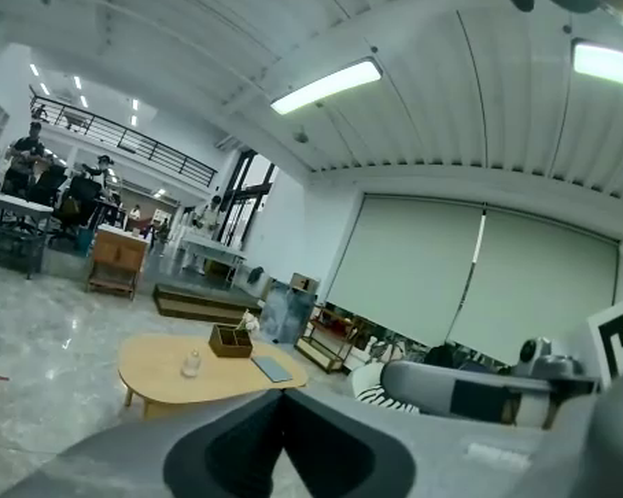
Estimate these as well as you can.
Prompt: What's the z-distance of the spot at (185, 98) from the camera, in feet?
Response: roughly 6.8 ft

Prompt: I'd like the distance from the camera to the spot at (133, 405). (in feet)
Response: roughly 2.1 ft

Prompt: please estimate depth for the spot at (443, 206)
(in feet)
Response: roughly 7.9 ft

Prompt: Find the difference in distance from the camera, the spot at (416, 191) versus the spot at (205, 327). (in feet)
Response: roughly 1.8 ft

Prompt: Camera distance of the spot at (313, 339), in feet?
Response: roughly 8.6 ft

